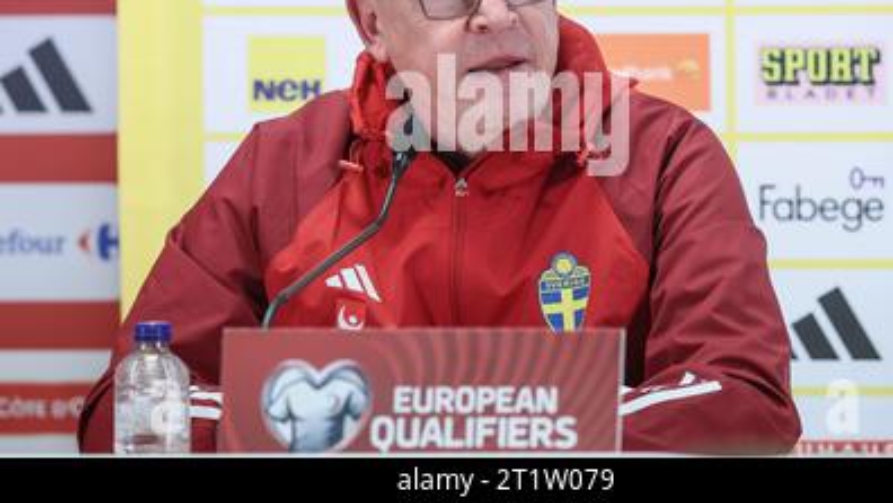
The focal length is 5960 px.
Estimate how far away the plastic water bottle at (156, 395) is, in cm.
376.0
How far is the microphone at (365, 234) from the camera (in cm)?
384.0
